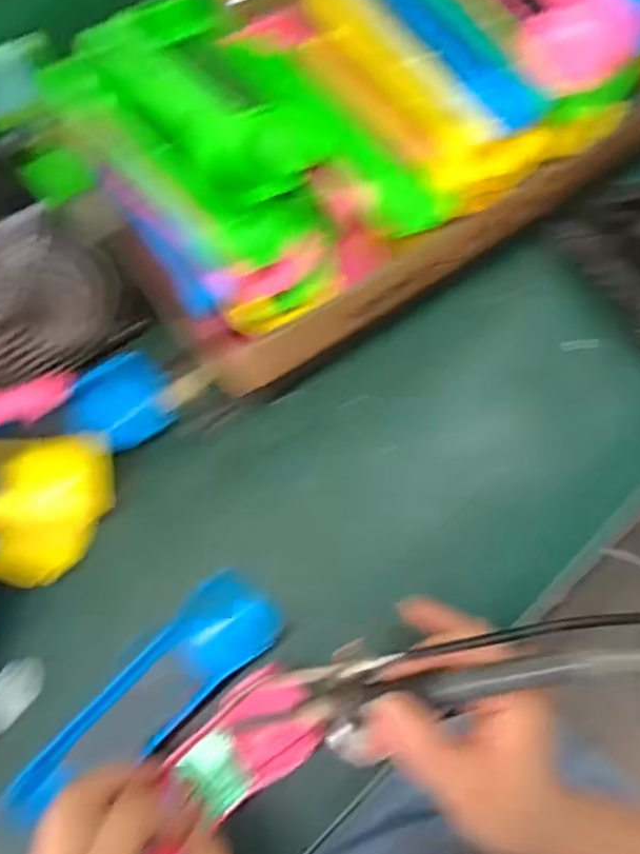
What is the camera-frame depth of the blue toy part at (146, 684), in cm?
34.4
